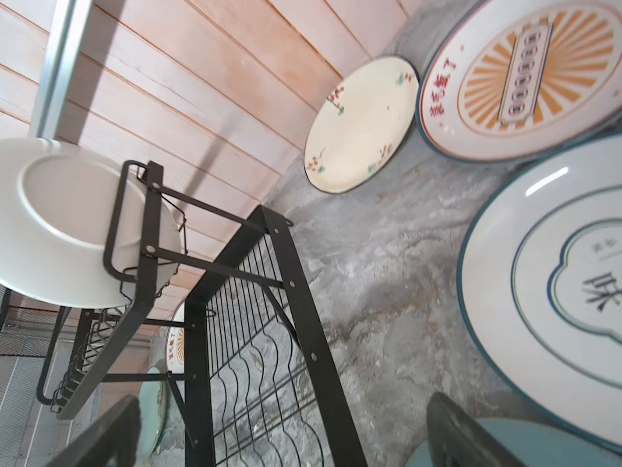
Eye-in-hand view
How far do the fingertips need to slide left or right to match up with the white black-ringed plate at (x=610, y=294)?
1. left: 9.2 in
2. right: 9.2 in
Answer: 2.
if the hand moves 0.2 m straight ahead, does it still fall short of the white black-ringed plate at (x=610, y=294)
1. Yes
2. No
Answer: 2.
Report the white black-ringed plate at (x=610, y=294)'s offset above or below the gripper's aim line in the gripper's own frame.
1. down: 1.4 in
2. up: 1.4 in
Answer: 1.
